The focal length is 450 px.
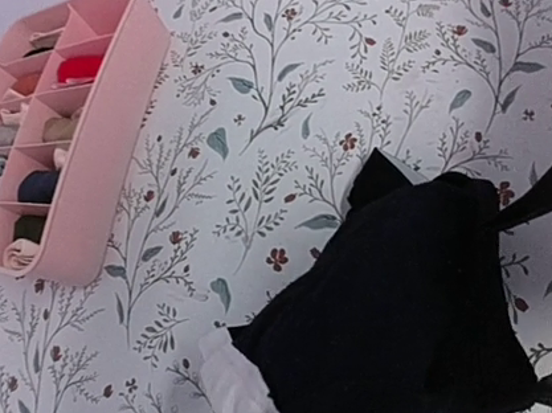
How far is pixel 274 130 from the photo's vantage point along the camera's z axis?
37.2 centimetres

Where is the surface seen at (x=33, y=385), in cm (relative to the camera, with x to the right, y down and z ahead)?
(-23.5, 17.1, 37.1)

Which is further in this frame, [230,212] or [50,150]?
[50,150]

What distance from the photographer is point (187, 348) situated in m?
0.330

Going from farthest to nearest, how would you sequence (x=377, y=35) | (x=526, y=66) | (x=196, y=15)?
(x=196, y=15), (x=377, y=35), (x=526, y=66)

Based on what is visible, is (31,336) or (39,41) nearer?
(31,336)

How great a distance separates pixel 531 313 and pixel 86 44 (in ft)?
1.505

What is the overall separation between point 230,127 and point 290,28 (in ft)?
0.380

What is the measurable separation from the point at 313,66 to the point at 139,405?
0.320 meters

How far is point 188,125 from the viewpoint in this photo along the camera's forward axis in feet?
1.338

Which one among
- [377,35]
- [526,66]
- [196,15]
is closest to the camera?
[526,66]

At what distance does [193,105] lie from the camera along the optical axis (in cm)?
41.5

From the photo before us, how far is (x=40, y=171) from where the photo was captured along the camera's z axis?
39.7 centimetres

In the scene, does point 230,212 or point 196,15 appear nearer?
point 230,212

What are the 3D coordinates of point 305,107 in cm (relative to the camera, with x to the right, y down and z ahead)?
(2.4, -8.2, 36.9)

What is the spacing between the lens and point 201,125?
1.320 feet

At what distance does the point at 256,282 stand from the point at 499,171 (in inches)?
7.66

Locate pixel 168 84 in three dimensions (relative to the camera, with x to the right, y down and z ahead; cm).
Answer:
(-10.9, -12.4, 44.0)

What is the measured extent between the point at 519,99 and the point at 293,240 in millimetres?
206

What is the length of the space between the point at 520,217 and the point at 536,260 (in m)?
0.129

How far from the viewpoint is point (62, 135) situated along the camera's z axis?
40.8 centimetres

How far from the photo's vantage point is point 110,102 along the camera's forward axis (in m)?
0.377

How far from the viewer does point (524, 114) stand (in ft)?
0.985
